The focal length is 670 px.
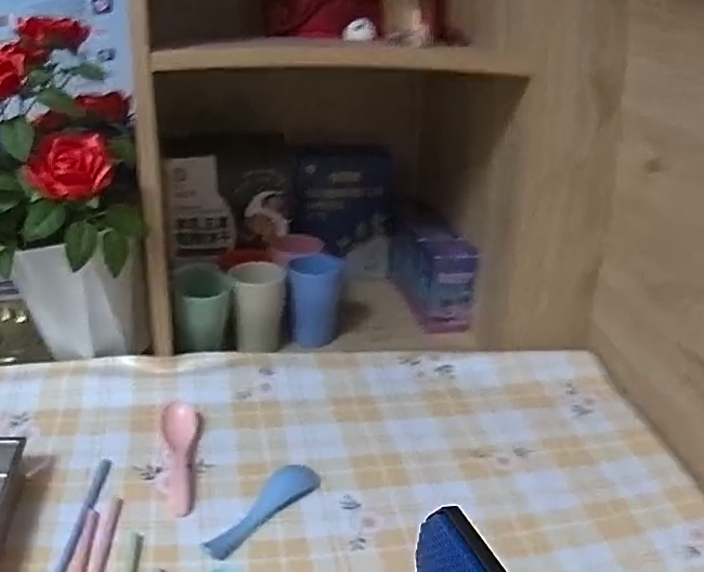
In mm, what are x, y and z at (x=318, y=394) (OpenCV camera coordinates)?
(-35, 117, 720)

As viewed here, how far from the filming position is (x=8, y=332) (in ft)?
2.79

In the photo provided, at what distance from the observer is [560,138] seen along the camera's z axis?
0.74 meters

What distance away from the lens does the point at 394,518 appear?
0.55 meters

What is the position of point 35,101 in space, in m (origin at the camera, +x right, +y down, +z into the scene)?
(-0.281, -0.178, 0.552)

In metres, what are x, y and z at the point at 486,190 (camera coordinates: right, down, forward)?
(0.178, -0.123, 0.853)

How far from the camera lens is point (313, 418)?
0.68m

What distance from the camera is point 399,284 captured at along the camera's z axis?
103.1 centimetres

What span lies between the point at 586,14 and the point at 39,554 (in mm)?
772

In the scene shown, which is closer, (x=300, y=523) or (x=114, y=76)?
(x=300, y=523)

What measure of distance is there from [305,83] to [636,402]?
0.64 m

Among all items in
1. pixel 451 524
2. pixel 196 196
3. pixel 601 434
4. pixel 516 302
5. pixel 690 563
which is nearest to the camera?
pixel 451 524

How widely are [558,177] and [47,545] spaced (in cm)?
66.1

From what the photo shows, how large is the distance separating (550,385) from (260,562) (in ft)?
1.42

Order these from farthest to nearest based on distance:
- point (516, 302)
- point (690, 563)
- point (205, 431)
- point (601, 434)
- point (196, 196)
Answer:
1. point (196, 196)
2. point (516, 302)
3. point (601, 434)
4. point (205, 431)
5. point (690, 563)

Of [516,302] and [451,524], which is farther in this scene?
[516,302]

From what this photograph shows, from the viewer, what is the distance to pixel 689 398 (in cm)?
65.2

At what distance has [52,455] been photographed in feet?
1.91

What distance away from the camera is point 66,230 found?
601 millimetres

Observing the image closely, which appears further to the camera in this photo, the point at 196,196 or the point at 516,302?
the point at 196,196

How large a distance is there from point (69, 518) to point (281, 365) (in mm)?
317

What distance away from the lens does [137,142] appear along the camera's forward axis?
0.63 meters

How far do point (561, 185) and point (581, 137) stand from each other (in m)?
0.06
